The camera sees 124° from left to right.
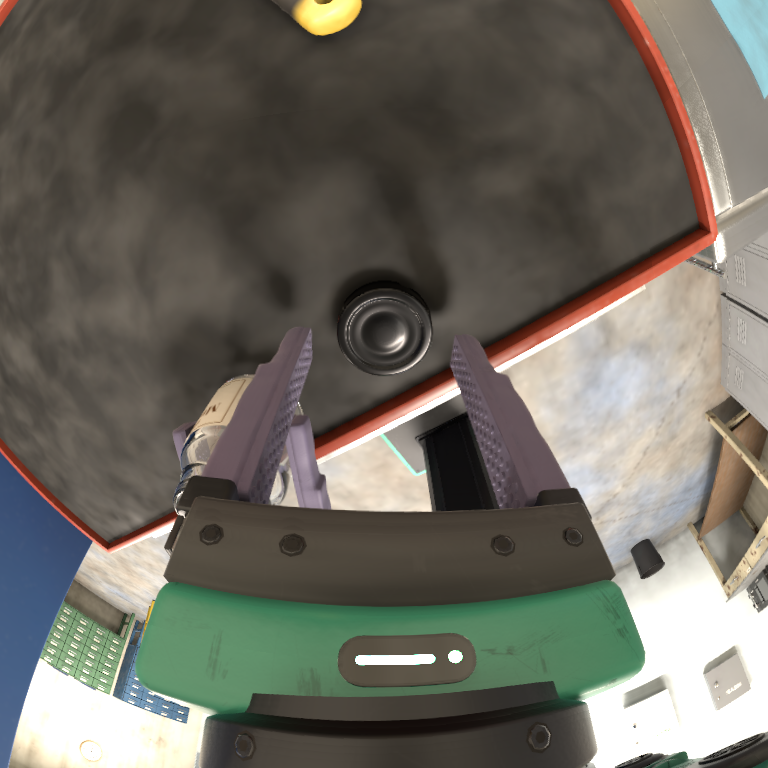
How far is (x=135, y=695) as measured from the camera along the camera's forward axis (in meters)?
2.29

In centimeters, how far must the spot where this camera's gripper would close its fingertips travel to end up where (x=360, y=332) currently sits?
1.7

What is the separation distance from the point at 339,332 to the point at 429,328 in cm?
4.5

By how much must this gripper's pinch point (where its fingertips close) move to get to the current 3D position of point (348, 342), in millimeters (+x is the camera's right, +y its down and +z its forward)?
(-17, -3, 12)

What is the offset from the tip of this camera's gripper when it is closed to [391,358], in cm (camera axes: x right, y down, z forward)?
(0.5, 0.5, 1.8)

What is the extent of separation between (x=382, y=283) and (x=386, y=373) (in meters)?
0.05

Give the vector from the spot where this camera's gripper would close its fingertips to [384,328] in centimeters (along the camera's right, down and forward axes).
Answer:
(0.1, -1.0, 0.8)

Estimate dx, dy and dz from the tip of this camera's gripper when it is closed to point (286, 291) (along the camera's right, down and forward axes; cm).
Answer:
(-5.0, -3.0, 0.9)

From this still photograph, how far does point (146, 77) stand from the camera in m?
0.11

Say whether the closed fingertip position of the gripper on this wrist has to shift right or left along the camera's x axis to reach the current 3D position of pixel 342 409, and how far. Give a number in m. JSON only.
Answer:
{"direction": "left", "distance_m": 0.025}

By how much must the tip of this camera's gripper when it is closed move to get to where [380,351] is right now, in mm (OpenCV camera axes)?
(-1, 1, 16)

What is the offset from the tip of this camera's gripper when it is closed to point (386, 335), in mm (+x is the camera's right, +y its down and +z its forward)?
(2, -6, 10)

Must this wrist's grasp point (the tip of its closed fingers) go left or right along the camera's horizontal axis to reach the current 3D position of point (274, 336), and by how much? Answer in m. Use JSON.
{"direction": "left", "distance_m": 0.060}

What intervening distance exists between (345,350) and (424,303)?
0.05 metres

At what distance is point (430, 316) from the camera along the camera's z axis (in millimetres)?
184

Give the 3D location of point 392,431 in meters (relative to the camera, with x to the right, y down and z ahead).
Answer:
(0.028, 0.154, 1.142)

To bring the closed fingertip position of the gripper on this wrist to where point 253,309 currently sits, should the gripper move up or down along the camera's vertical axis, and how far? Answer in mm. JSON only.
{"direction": "up", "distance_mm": 23}

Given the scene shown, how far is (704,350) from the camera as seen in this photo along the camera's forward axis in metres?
1.26

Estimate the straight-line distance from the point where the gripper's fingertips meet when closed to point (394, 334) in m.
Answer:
0.01

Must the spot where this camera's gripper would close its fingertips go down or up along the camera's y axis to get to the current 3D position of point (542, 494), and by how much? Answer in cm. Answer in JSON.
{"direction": "down", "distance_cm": 4.5}
